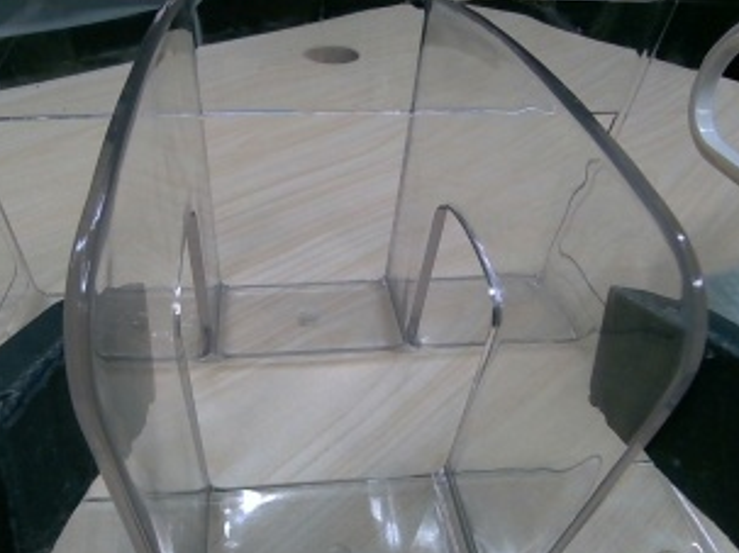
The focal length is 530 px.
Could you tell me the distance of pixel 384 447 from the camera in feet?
0.620

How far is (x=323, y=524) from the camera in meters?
0.166

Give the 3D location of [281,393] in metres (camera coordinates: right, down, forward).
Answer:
(-0.034, 0.045, 0.201)

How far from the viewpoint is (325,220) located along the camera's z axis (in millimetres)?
287

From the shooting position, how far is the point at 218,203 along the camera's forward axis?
0.953ft

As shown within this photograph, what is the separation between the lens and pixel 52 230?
261 millimetres

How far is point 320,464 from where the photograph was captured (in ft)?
0.594

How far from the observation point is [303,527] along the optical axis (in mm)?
165

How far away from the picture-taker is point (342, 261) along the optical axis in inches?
10.33

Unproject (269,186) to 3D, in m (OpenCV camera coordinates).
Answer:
(-0.059, -0.053, 0.307)

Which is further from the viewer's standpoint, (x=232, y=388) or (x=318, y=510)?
(x=232, y=388)

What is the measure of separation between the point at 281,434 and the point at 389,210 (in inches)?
5.91

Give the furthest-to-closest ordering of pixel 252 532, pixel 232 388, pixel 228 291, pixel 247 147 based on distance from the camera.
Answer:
pixel 247 147 → pixel 228 291 → pixel 232 388 → pixel 252 532

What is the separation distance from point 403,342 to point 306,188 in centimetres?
12.5

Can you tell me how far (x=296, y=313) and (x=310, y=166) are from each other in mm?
127

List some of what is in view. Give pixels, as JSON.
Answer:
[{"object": "clear plastic organiser", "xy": [391, 347]}]

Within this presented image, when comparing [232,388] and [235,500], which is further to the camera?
[232,388]

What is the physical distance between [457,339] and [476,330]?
11mm
